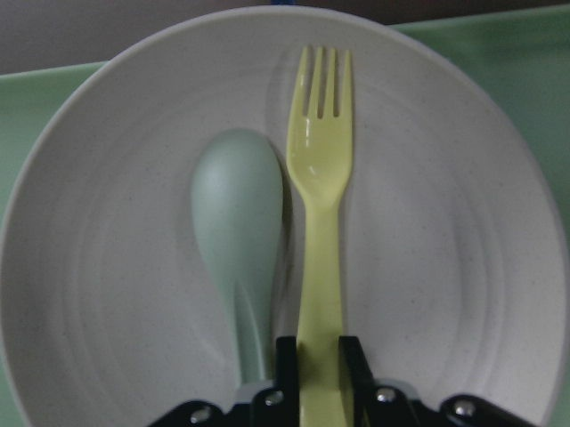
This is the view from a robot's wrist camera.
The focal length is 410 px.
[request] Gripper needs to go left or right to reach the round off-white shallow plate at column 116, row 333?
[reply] left
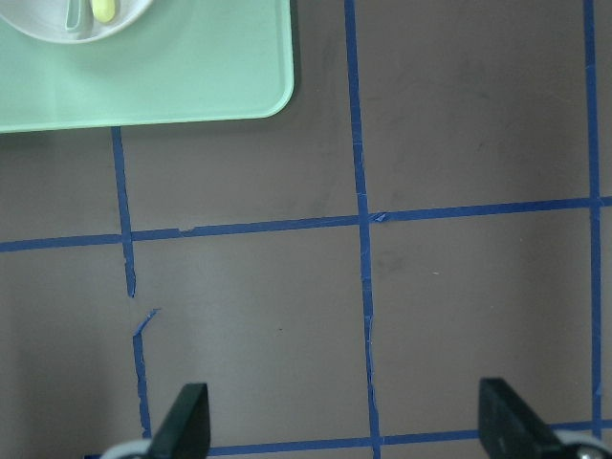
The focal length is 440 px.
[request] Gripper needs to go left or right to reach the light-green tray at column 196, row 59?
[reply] left
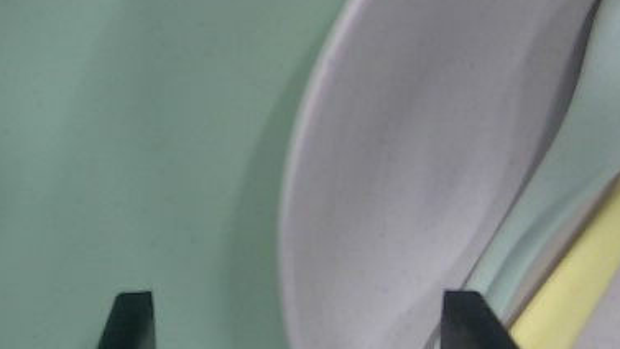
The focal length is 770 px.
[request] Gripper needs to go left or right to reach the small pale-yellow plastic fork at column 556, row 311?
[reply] right
